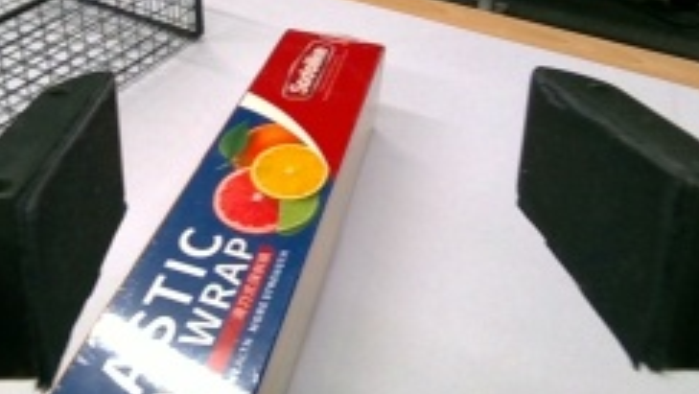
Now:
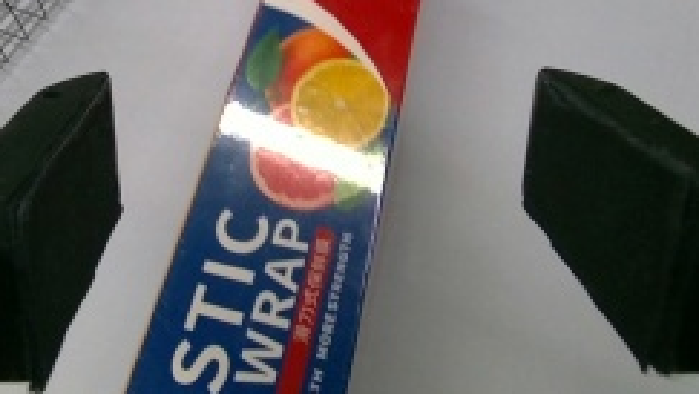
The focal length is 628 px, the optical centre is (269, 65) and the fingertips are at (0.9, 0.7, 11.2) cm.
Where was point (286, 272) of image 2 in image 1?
[231, 272]
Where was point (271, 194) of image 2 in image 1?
[228, 221]
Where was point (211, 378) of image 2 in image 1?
[159, 337]
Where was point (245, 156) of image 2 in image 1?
[210, 195]
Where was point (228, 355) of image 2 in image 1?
[176, 323]
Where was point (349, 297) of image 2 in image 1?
[281, 292]
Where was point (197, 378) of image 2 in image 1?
[148, 336]
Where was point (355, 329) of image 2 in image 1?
[283, 313]
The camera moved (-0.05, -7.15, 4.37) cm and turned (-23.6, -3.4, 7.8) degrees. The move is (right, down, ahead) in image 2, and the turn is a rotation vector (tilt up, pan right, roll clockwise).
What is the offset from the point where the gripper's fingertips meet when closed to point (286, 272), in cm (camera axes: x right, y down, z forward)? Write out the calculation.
Same point in image 1: (231, 272)
Lens distortion: small
Corrected for the turn = (231, 272) rotated by (23.6, 3.4, -7.8) degrees = (279, 7)
Shift in y = 7 - 272 = -265 px
Pixels from centre = 7 - 65 = -58 px
Depth = (focal length * move down - pixels from centre * move ahead) / shift = (628 * (-7.15) - (-58) * 4.37) / (-265) = (-4490.2 - (-253.46)) / (-265) = -4236.74 / (-265) = 16.0 cm
Right of the camera = (x - centre x) * depth / focal length = (286 - 269) * 16.0 / 628 = 0.4 cm
Down from the camera = (y - centre y) * depth / focal length = (272 - 65) * 16.0 / 628 = 5.3 cm
Offset = (right, down, depth) - fingertips = (0.4, 5.3, 16.0) - (0.9, 0.7, 11.2) = (-0.5, 4.6, 4.8) cm
Would closing now pinch that exact spot? no
